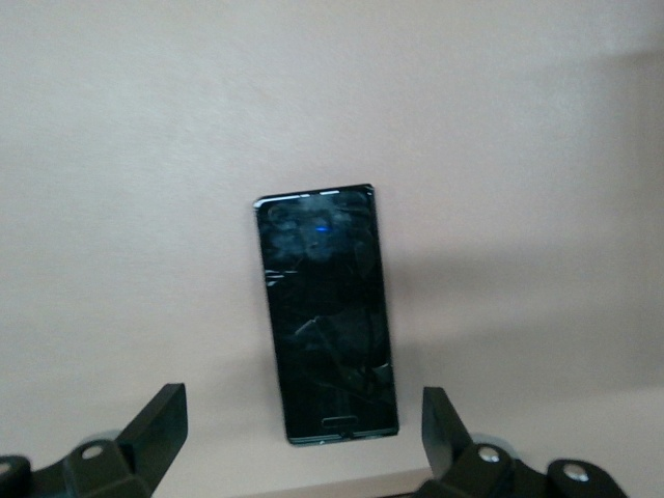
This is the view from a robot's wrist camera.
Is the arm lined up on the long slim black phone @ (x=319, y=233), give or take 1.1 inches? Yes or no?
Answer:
No.
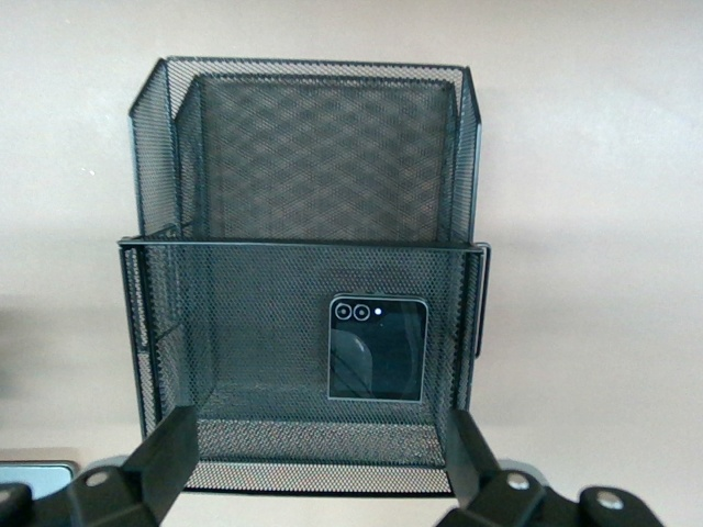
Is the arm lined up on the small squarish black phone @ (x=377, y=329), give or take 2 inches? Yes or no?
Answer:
Yes.
